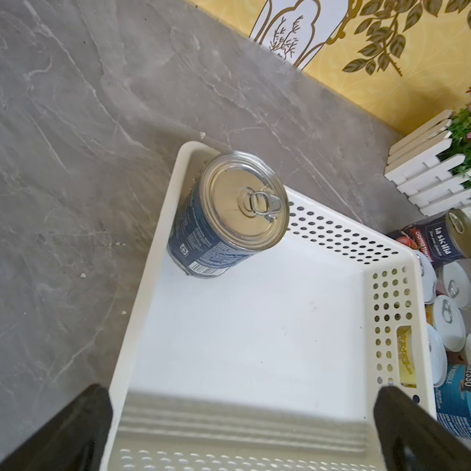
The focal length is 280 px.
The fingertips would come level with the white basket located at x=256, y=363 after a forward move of 16.3 centimetres.
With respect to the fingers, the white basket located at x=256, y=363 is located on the right.
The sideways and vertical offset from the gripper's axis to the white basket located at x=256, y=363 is 2.2 centimetres to the right and 17.0 centimetres down.
